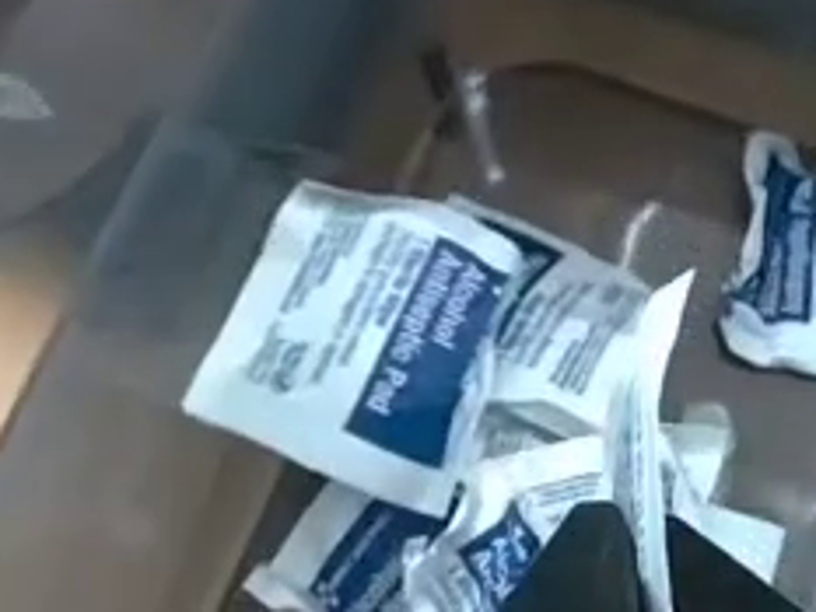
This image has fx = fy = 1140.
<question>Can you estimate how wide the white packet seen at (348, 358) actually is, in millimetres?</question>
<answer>Probably around 43 mm.</answer>
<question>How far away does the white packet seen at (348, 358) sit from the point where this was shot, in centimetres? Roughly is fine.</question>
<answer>I'd estimate 19 cm.</answer>
